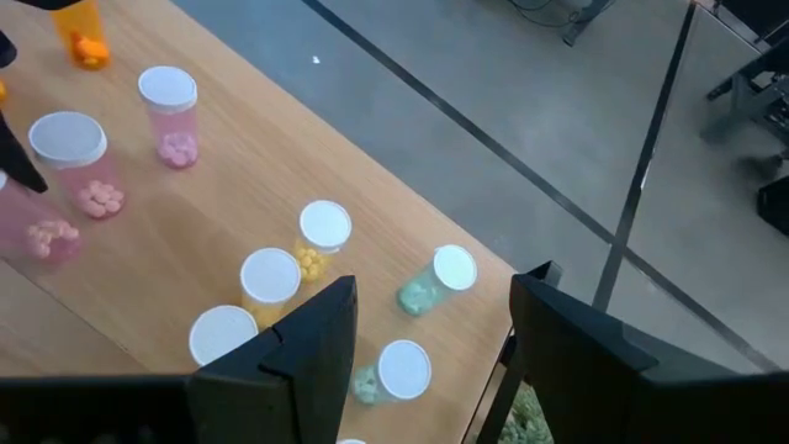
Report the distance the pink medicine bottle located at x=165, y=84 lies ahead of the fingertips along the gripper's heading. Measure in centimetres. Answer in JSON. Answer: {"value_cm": 12.0}
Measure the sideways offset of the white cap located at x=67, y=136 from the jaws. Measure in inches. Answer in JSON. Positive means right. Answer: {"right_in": -6.3}
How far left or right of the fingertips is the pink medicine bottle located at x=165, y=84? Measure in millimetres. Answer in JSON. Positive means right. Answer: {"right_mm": -133}
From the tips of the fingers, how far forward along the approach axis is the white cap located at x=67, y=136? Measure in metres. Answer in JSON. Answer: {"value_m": 0.082}
